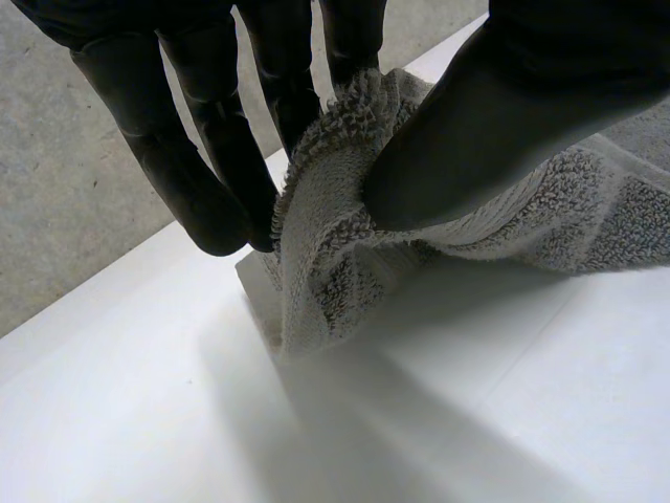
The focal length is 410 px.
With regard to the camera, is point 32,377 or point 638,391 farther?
point 32,377

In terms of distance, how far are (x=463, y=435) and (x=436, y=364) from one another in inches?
1.51

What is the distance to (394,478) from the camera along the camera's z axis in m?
0.162

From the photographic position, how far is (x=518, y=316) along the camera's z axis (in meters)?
0.196

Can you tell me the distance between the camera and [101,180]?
0.551 m

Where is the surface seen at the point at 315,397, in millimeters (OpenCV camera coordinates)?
(-11, 74, 212)

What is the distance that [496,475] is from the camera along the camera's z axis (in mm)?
145

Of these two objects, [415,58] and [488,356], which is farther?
[415,58]

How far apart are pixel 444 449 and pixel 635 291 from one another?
0.109 metres

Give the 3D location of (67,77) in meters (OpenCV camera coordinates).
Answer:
(-0.333, -0.221, 0.505)

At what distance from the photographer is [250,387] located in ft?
0.790

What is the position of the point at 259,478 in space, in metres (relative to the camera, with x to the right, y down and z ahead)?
(-0.036, 0.103, 0.189)

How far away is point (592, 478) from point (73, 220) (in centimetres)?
60.9

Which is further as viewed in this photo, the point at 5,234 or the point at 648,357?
the point at 5,234

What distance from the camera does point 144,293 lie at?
427mm

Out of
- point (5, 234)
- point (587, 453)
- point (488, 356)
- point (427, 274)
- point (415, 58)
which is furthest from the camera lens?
point (415, 58)

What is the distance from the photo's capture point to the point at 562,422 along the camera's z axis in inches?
5.87

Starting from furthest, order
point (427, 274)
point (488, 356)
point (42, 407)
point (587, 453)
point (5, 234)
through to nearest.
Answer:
point (5, 234) > point (42, 407) > point (427, 274) > point (488, 356) > point (587, 453)

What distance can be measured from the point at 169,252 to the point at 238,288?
203 mm

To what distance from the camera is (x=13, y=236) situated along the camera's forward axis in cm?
51.2

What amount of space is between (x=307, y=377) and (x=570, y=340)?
13.1 cm

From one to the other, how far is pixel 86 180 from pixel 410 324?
50.8cm

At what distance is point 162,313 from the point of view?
37.1 cm
